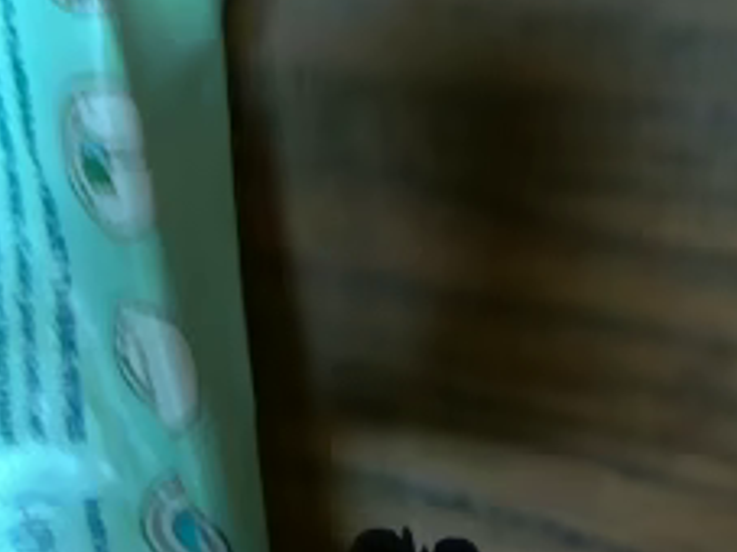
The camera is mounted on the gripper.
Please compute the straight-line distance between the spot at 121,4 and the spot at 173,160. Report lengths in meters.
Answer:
approx 0.014 m
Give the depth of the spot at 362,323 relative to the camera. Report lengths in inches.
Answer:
It's about 4.7 in away.
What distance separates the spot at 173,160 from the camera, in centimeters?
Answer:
About 9.6 cm from the camera.
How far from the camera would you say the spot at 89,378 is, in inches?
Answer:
It's roughly 3.7 in from the lens.
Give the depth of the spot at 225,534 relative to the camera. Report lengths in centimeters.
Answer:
Somewhere near 10.1 cm.
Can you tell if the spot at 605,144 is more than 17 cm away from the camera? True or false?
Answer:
false
